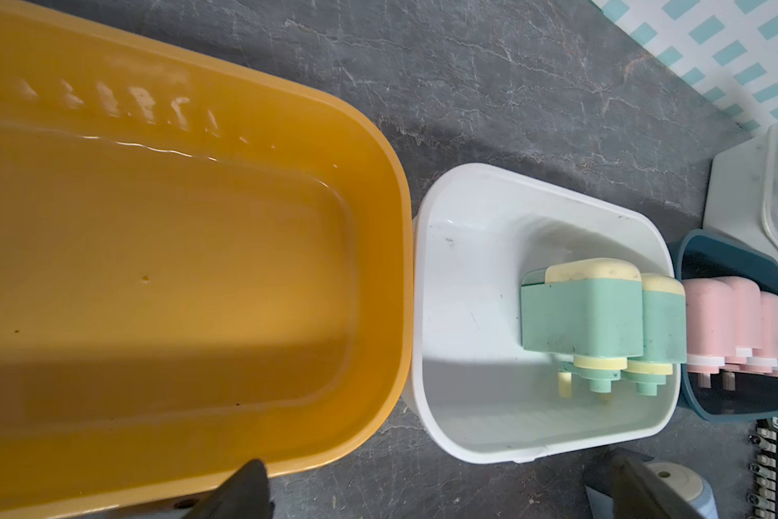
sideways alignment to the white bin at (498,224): 0.051 m right
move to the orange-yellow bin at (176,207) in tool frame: 0.140 m left, 0.040 m up, 0.121 m forward
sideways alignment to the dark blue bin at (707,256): 0.302 m right
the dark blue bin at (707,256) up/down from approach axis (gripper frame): 0.056 m down
